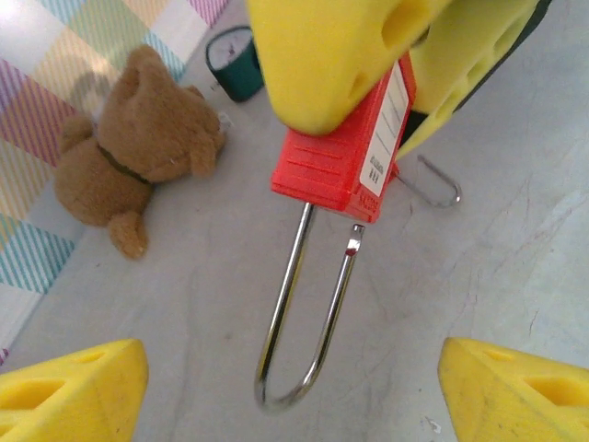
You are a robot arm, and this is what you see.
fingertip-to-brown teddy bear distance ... 36.3 cm.
